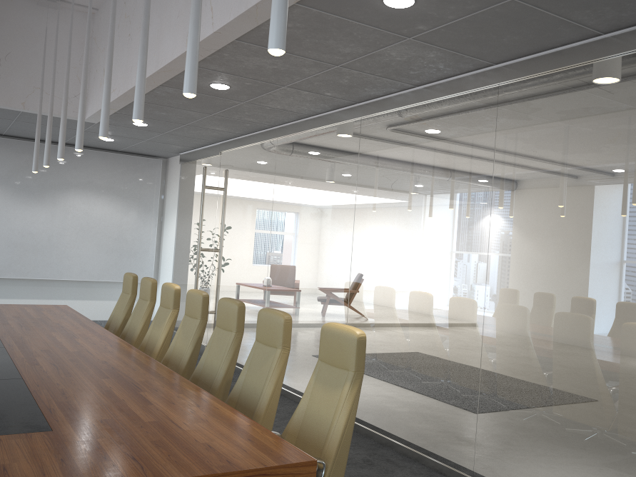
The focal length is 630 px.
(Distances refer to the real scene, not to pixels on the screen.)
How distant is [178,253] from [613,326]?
892cm

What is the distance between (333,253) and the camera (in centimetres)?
725

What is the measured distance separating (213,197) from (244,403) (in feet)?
20.8

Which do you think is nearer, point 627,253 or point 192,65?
point 192,65

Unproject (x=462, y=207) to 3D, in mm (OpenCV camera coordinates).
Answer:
(1261, -272, 5515)

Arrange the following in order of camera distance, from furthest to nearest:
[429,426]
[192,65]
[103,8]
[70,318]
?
[103,8]
[70,318]
[429,426]
[192,65]

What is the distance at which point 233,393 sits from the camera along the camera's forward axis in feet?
15.6

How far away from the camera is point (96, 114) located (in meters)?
8.68

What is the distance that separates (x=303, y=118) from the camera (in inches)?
313

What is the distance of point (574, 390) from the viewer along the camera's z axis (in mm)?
4428

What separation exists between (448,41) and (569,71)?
92cm

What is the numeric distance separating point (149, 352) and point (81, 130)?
2327 mm

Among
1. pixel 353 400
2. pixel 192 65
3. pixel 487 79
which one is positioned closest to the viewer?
pixel 192 65

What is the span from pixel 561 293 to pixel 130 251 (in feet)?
31.4

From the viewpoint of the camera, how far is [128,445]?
2959 millimetres

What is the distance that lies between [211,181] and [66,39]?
3.06m

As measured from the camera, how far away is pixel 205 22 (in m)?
5.10

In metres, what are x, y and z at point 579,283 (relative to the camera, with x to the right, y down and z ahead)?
(1.85, 0.32, 4.45)

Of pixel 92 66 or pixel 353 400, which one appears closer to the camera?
pixel 353 400

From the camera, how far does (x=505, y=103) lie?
5173 millimetres

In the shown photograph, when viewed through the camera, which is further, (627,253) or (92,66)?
(92,66)

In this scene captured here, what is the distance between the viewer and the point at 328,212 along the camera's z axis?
7.40 m

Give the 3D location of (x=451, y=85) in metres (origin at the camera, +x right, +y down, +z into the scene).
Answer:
(1.21, -1.38, 5.70)
